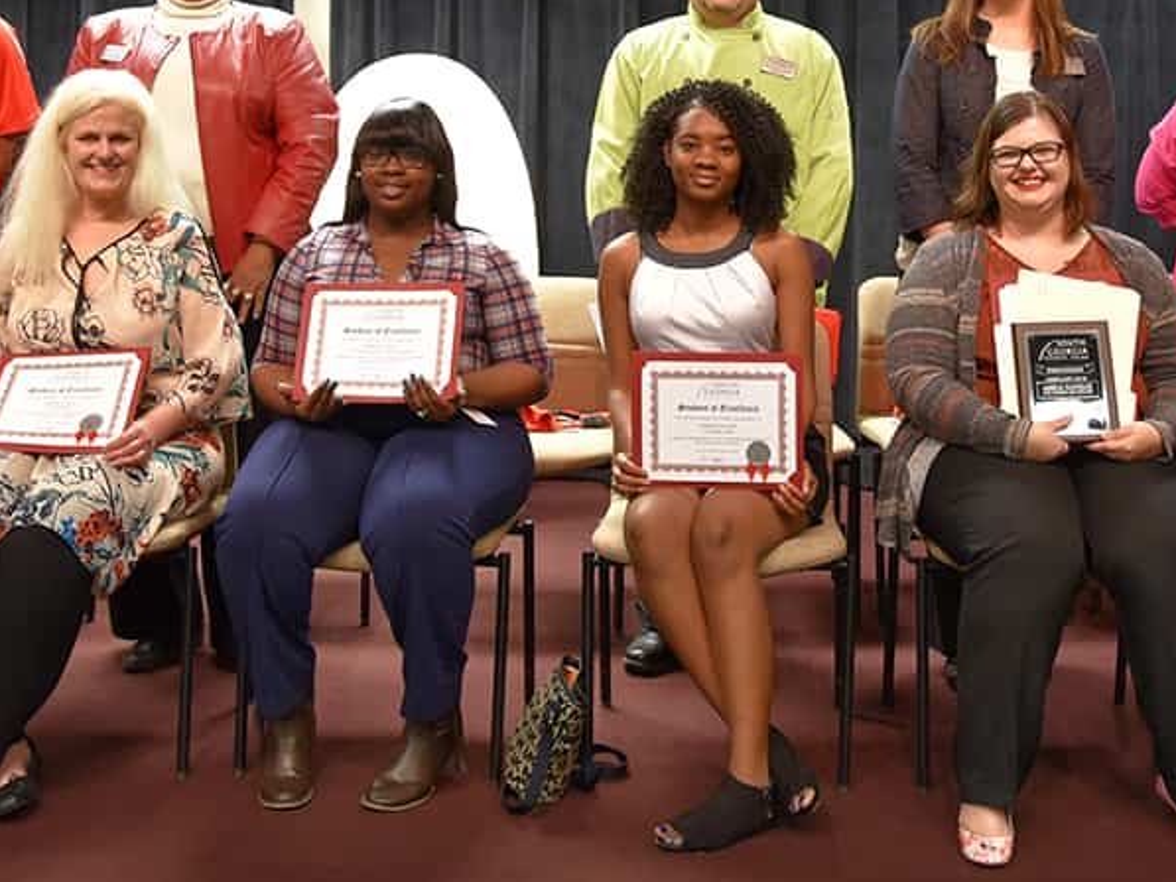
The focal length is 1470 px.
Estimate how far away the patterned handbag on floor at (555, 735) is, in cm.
278.5
